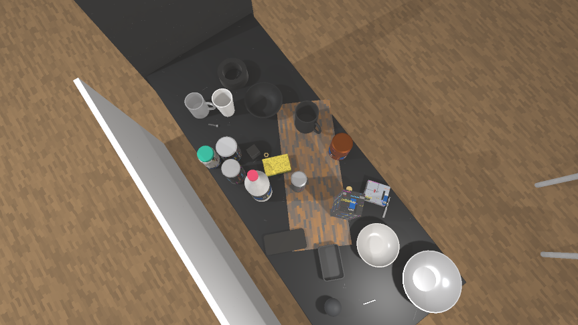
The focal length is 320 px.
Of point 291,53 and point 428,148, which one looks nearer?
point 428,148

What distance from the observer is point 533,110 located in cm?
190.1

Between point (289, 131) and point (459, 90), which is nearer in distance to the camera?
point (289, 131)

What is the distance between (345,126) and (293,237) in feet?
3.15

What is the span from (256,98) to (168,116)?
0.89 meters

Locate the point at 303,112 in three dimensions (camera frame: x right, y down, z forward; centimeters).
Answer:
(5.7, -19.2, 122.5)

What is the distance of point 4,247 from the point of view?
171.9 cm

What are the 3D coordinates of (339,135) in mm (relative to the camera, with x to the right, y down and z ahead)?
(177, -96, 1099)

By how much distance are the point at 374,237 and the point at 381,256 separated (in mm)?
67

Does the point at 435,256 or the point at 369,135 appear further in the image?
the point at 369,135

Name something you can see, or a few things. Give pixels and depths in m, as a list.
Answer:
- bottle (258,185): 0.939 m
- bowl (378,245): 1.112 m
- box (376,193): 1.135 m
- sponge (276,165): 1.156 m

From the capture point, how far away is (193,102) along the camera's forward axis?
1.22 meters

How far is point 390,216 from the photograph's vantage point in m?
1.14

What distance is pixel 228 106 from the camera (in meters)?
1.14

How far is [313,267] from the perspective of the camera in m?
1.10

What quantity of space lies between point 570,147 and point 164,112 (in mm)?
2416

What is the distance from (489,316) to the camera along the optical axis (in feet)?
5.34

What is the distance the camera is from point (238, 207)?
115.0cm
